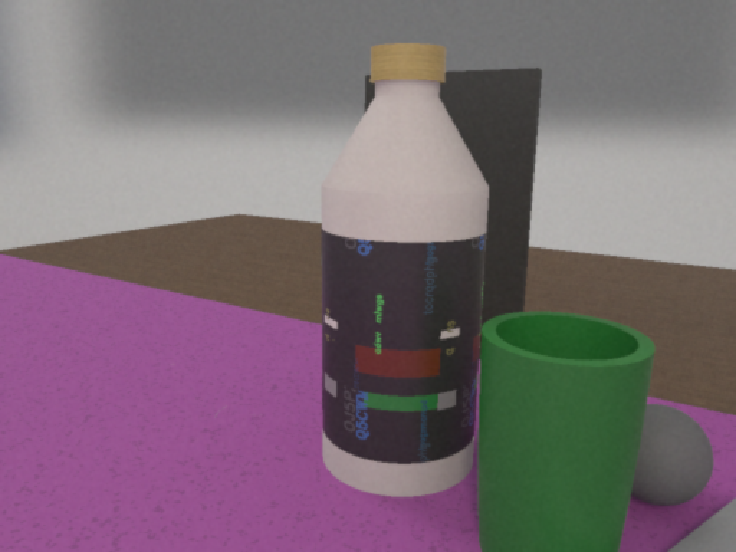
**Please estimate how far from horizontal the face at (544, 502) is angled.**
87 deg

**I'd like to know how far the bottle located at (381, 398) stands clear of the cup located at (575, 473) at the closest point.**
0.8 in

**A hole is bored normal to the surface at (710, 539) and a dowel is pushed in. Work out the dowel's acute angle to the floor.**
90 deg

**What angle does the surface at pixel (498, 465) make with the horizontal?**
87 deg

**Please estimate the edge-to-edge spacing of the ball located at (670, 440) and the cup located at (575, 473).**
0.7 in

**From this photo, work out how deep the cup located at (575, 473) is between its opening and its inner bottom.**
3.1 in

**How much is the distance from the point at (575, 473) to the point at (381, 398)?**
3.2 in

